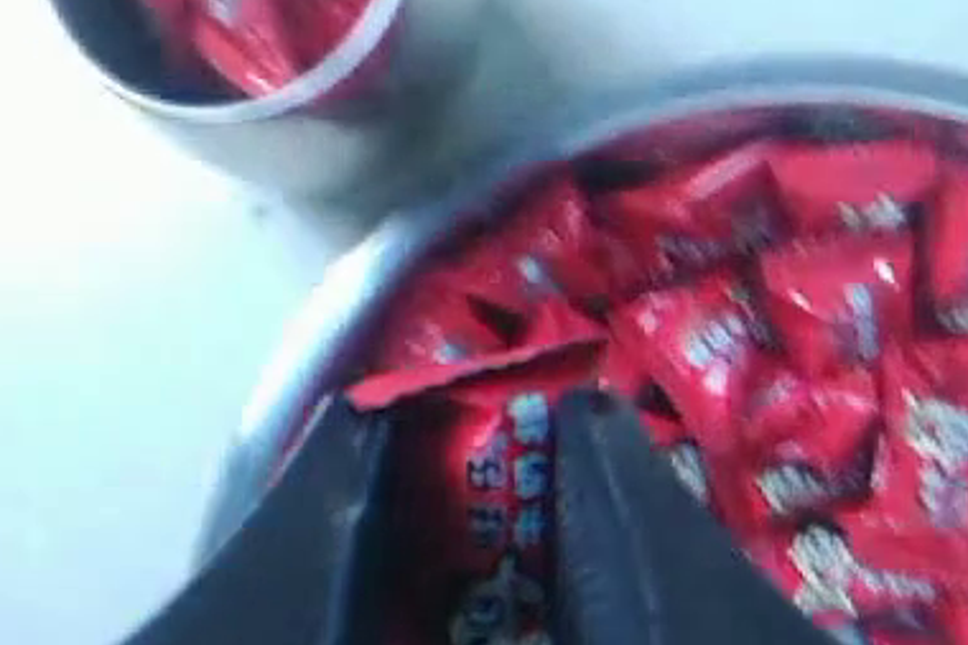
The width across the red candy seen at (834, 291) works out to 0.026 m.
